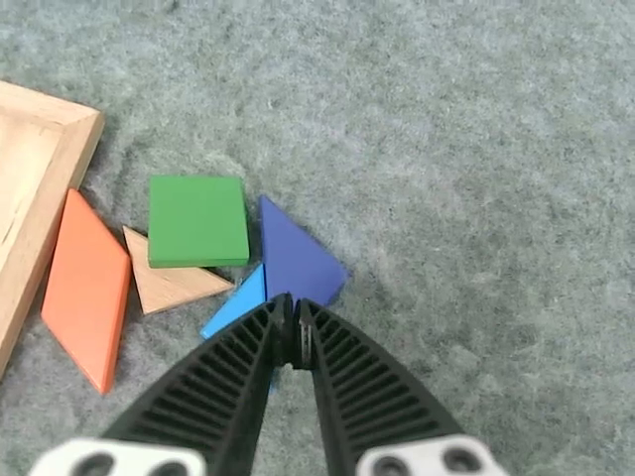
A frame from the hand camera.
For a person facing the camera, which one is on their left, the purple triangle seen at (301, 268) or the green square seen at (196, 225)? the purple triangle
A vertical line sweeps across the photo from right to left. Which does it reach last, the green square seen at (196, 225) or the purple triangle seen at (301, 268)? the green square
